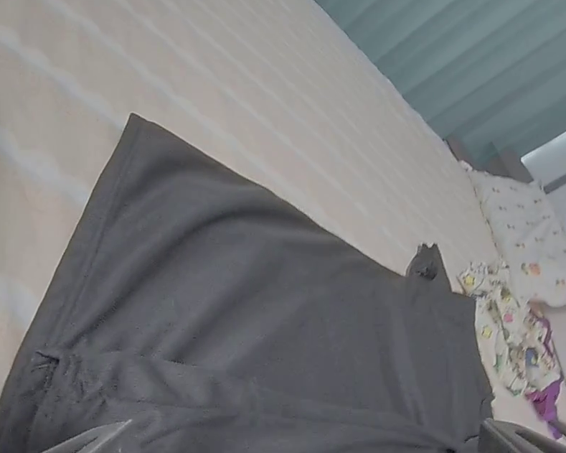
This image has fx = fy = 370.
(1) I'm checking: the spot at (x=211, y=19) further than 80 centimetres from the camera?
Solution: No
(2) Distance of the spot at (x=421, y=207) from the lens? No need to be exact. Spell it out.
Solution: Seventy-three centimetres
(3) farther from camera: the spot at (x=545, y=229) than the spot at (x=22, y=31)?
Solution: Yes
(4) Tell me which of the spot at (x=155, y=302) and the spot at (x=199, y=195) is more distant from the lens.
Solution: The spot at (x=199, y=195)
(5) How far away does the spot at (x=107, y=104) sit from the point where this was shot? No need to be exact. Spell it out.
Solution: Twenty-seven centimetres
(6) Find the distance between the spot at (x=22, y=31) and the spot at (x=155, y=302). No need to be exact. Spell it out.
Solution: Twenty-three centimetres
